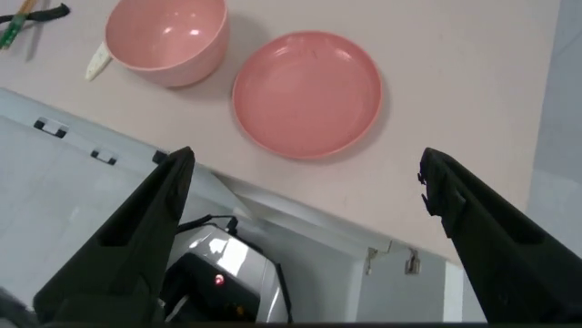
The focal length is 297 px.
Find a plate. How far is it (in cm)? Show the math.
Pixel: (307, 93)
Edges: (242, 127), (373, 61)
Size in pixels = sqrt((373 - 242)^2 + (127 - 61)^2) = 147 px
Physical size: about 17.0 cm
Distance = focal length * physical size / size in pixels = 297 * 17.0 / 147 = 34.3 cm
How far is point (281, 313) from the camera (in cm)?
80.3
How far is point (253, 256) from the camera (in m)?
0.852
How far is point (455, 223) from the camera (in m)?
0.098
